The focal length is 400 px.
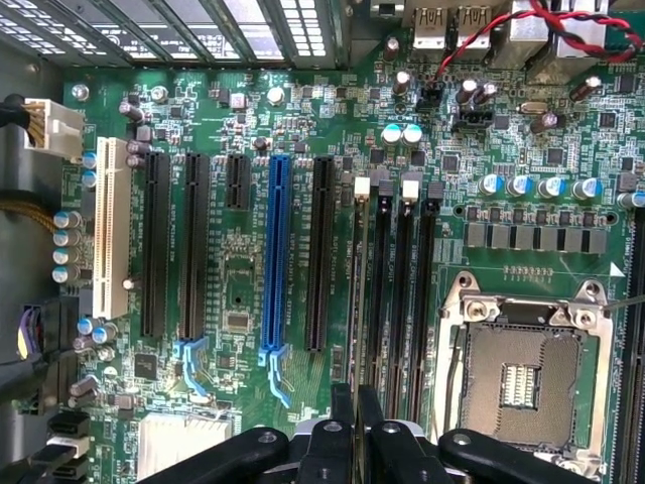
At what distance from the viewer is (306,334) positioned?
7.39 inches

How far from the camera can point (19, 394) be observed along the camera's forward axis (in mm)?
146

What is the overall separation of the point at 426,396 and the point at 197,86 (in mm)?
187

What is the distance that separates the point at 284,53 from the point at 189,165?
6.7cm

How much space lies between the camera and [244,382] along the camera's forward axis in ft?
0.649

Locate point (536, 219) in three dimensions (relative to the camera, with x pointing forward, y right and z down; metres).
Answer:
(0.180, 0.098, -0.013)

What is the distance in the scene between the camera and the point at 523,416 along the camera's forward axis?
0.183m

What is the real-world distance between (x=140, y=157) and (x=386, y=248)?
0.125 metres

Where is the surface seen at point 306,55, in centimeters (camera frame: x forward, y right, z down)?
(17.5, -0.7, -8.5)

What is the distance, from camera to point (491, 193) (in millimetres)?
175

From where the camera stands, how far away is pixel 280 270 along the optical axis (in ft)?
0.610

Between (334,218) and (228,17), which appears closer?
(228,17)

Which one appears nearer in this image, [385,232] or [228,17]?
[228,17]

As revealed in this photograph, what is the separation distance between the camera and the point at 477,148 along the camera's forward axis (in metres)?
0.181

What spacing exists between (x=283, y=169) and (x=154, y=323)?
97 mm

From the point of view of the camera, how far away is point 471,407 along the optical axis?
0.185 metres

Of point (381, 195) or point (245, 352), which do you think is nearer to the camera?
point (381, 195)

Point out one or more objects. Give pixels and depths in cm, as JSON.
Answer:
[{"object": "ram", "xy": [354, 303], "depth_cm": 18.9}, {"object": "CPU socket", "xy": [519, 374], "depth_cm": 18.3}]
